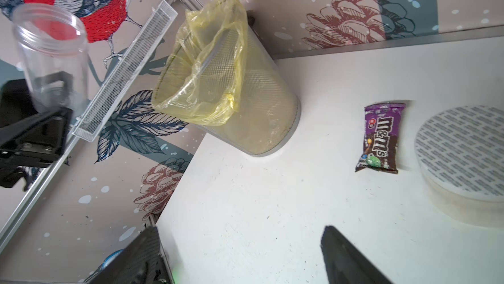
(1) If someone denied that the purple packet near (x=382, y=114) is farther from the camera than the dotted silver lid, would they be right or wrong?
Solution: wrong
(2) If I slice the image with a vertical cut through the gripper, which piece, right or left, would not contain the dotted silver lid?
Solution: left
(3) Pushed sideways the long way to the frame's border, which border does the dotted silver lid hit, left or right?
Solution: left
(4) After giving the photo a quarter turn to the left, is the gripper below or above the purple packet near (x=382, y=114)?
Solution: below
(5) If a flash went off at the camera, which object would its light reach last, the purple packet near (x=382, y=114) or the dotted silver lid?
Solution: the purple packet
